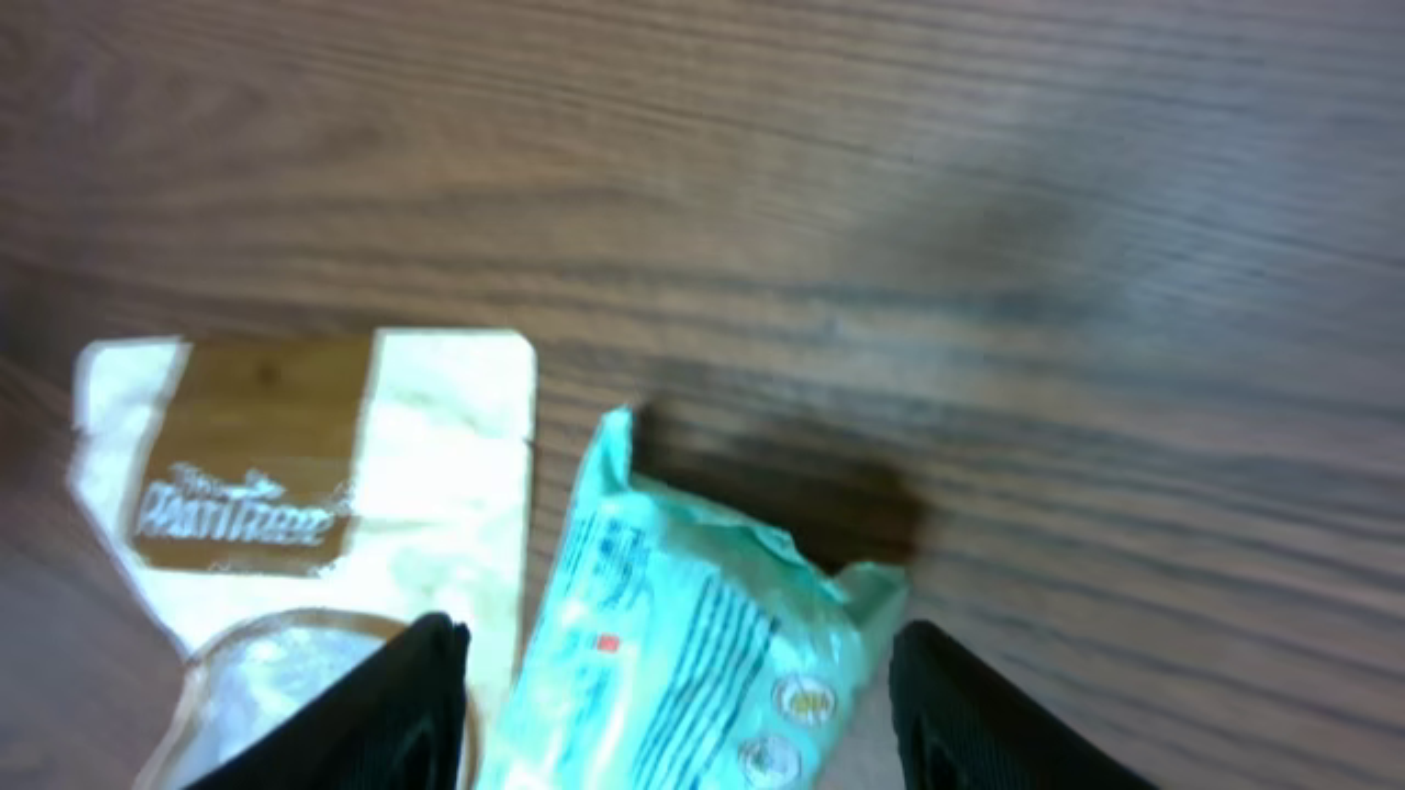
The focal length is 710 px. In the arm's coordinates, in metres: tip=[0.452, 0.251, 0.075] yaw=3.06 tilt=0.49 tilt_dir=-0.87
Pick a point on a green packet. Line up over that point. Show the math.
Green packet: pixel (705, 650)
Going straight down, the gripper lands at: (781, 552)
Error right in the picture ≈ -0.015 m
Error up in the picture ≈ -0.021 m
Picture right, in the arm's axes = (cos(yaw), sin(yaw)) = (cos(3.06), sin(3.06)) = (-0.997, 0.082)
Picture up, in the arm's axes = (-sin(yaw), cos(yaw)) = (-0.082, -0.997)
Move = error right × picture right + error up × picture up = -0.015 × (-0.997, 0.082) + (-0.021) × (-0.082, -0.997) = (0.017, 0.020) m
Target = tip + move = (0.452, 0.251) + (0.017, 0.020) = (0.469, 0.271) m
Length of the move = √(0.017² + 0.020²) = 0.026 m
Lined up to begin with (within 0.02 m)? 0.026 ≥ 0.02, so no
